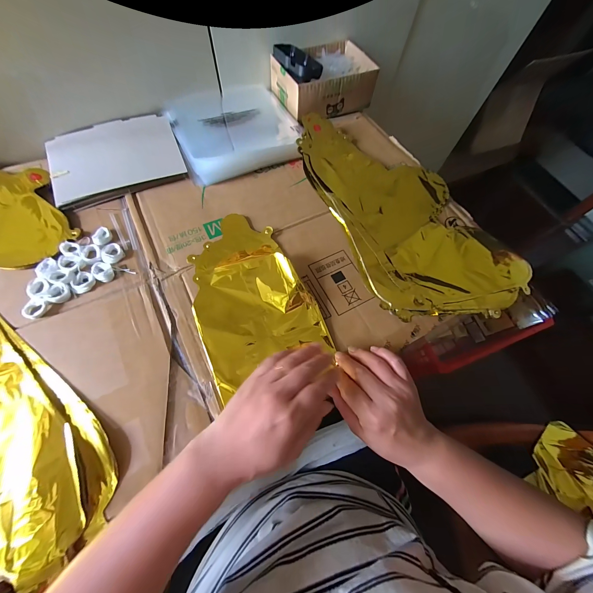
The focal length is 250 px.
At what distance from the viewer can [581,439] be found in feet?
2.175

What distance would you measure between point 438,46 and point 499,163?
2.735 ft

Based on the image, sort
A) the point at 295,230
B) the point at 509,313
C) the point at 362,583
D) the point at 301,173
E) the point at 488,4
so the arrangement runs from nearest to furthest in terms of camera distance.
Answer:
the point at 362,583 < the point at 295,230 < the point at 301,173 < the point at 509,313 < the point at 488,4

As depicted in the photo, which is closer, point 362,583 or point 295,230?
point 362,583

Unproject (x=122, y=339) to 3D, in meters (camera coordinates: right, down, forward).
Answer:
(-0.224, 0.055, 0.325)

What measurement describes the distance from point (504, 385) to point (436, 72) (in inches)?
73.07

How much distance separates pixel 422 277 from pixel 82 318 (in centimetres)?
48.4

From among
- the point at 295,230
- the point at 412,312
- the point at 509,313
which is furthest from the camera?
the point at 509,313

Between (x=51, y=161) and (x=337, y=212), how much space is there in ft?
1.636

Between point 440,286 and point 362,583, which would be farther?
point 440,286

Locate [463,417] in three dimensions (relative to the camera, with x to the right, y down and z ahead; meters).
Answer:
(0.840, 0.609, 1.268)

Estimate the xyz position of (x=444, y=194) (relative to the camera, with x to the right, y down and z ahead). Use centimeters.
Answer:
(26.5, -18.3, 45.3)

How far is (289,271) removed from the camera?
0.348 meters

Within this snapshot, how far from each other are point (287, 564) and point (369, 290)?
334mm

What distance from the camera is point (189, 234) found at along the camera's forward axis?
1.300 feet

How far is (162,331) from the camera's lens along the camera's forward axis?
0.334m

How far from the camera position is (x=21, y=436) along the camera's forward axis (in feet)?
0.897

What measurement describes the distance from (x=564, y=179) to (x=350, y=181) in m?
2.584

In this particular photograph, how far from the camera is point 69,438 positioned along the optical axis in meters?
0.273

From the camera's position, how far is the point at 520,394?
1.461m

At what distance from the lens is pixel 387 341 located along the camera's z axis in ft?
1.145

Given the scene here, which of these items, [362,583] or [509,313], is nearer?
[362,583]

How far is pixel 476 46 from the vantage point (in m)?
1.222
